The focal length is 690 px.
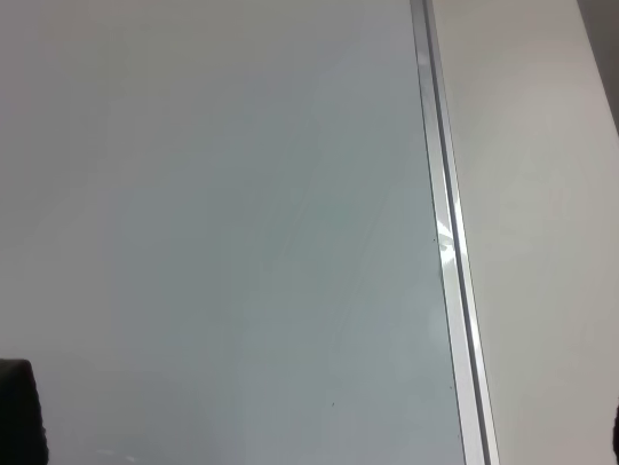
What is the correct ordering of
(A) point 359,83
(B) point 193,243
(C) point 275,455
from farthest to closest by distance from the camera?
(A) point 359,83 > (B) point 193,243 > (C) point 275,455

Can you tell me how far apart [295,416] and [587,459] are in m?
0.153

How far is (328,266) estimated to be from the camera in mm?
422

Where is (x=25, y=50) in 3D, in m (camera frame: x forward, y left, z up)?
(0.506, 0.204, 0.130)

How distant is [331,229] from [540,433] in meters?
0.170

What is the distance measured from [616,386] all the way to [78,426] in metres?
0.291

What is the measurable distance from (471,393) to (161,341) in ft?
0.572

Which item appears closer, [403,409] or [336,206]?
[403,409]

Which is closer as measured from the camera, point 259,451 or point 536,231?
point 259,451

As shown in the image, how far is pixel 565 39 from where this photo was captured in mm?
561

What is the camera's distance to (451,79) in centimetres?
52.4

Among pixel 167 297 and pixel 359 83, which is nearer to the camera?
pixel 167 297

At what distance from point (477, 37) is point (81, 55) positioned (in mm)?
304

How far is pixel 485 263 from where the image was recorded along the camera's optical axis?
1.398 ft

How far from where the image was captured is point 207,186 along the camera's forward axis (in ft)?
1.475

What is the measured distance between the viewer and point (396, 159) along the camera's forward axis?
47.4 centimetres

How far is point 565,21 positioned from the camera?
1.890ft

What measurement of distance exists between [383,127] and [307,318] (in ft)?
0.533

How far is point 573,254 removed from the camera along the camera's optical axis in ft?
1.423

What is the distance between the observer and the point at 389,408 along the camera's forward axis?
0.372 meters

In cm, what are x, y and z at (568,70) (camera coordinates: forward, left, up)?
(53.9, -20.0, 12.5)

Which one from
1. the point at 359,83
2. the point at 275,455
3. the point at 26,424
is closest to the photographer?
the point at 26,424

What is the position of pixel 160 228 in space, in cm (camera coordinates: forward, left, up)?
(43.0, 9.3, 0.2)
